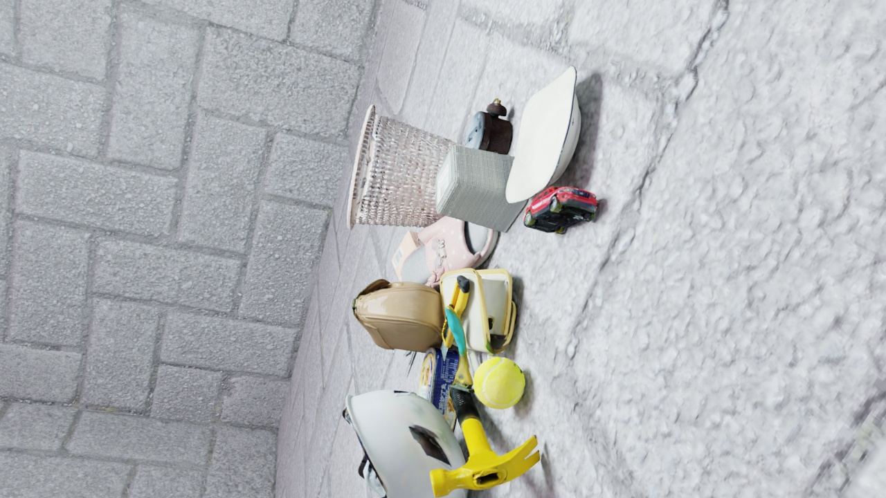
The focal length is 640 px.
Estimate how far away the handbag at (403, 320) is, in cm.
106.2
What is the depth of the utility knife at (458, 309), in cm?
92.9
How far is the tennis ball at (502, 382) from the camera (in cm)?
80.3
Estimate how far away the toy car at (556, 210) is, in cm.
75.2
